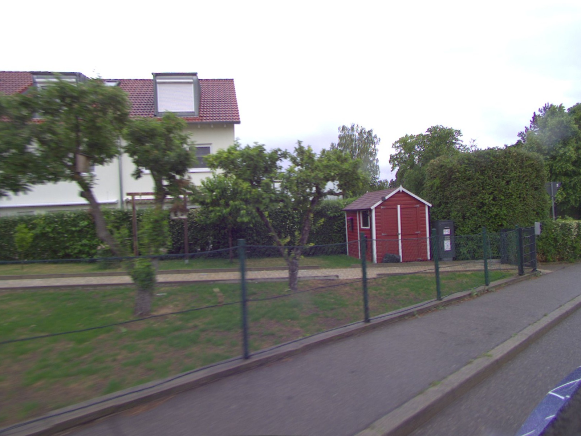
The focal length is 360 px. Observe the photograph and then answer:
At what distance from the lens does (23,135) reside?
4.79 m

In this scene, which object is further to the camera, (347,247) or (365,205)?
(347,247)

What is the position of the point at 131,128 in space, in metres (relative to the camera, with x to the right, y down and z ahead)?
(-2.41, -1.31, 5.33)

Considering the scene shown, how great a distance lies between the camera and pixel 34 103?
4.56 meters

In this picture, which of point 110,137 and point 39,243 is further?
point 39,243

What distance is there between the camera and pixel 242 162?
25.5ft

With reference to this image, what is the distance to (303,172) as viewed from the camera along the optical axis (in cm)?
717

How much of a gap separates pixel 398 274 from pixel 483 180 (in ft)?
15.5

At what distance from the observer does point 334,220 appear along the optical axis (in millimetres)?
13921

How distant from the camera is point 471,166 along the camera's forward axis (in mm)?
11314

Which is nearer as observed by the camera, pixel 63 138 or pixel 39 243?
pixel 63 138

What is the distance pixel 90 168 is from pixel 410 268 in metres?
8.28

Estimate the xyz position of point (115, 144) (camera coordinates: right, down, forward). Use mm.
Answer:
(-2735, -1108, 5479)

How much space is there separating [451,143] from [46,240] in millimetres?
64417

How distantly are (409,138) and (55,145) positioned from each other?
7125 centimetres

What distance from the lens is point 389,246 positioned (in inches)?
444

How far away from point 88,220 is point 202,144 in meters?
6.31

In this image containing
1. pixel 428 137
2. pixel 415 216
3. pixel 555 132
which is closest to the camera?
pixel 415 216

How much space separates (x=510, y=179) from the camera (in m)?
11.5

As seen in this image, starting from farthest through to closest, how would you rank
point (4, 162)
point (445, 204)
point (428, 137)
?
point (428, 137) > point (445, 204) > point (4, 162)

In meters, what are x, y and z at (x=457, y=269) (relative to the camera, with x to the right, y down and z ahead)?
(4.22, 1.25, 9.39)

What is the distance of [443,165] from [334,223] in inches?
167

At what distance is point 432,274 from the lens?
8988mm
